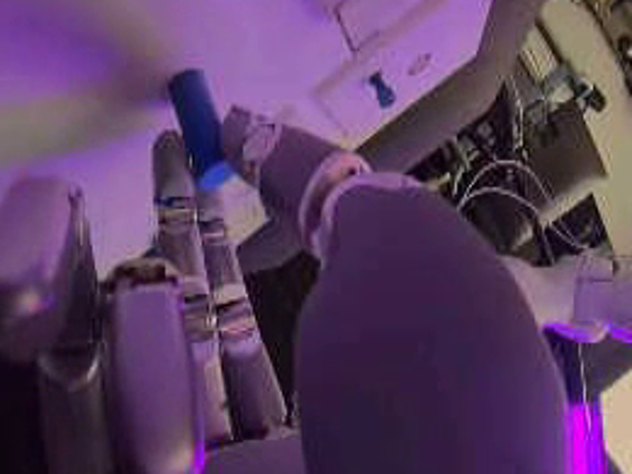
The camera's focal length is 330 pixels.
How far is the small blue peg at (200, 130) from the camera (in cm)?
11.9
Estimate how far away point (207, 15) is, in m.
0.116
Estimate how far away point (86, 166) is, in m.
0.142
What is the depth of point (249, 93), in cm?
17.5
